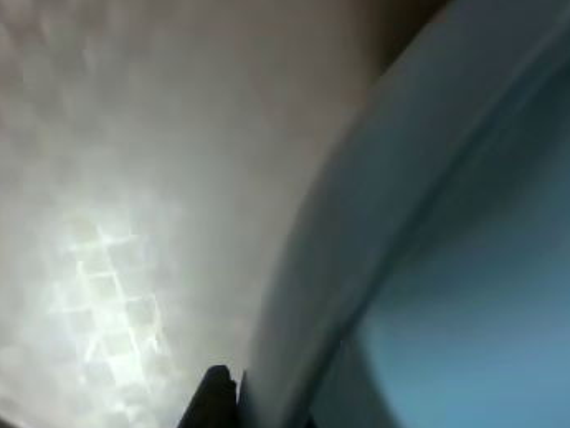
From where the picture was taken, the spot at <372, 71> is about 203 mm away.
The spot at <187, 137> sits 207 mm from the camera.
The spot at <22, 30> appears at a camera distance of 196 mm.
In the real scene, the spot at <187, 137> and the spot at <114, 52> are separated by 43 mm, point to point.
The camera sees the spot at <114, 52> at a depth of 199 mm.
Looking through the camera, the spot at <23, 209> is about 212 mm away.
